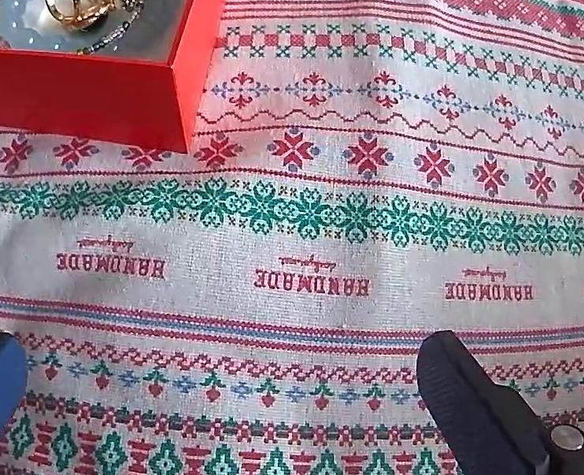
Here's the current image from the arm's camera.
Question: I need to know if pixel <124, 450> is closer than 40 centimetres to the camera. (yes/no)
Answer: Yes

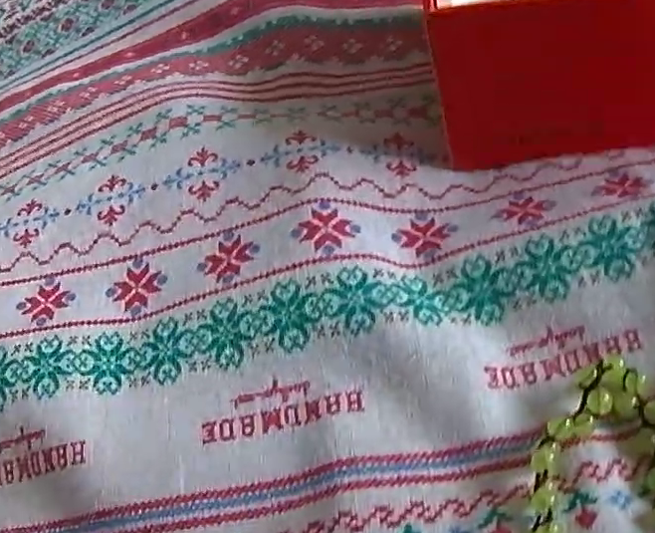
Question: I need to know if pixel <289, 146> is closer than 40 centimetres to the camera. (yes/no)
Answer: Yes

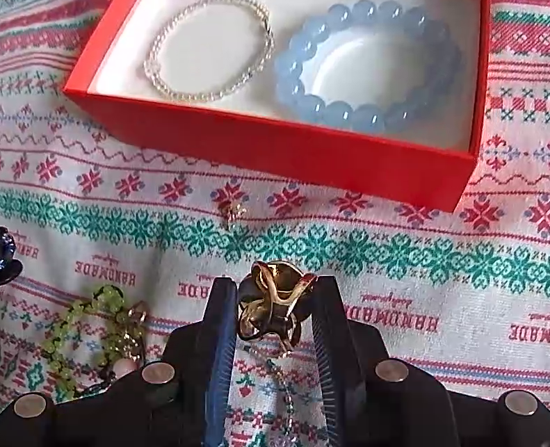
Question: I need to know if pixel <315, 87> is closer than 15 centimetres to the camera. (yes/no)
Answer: No

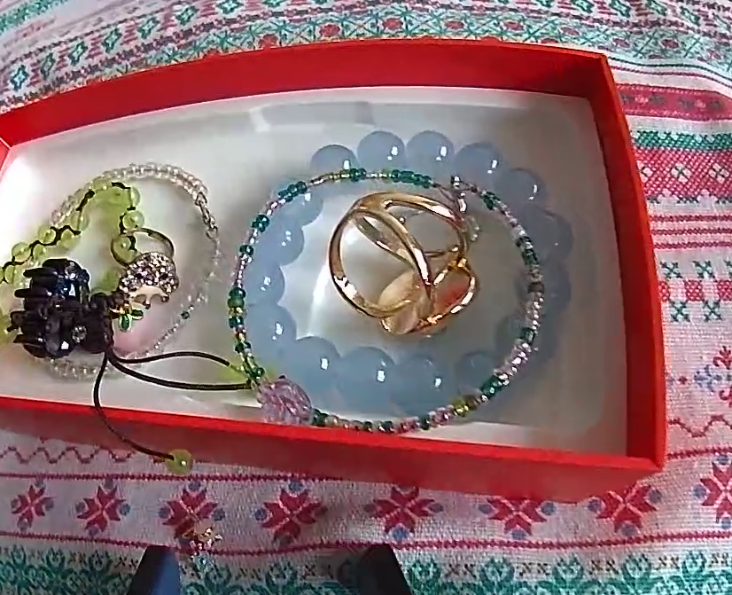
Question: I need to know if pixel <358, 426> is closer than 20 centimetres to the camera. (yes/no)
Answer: Yes

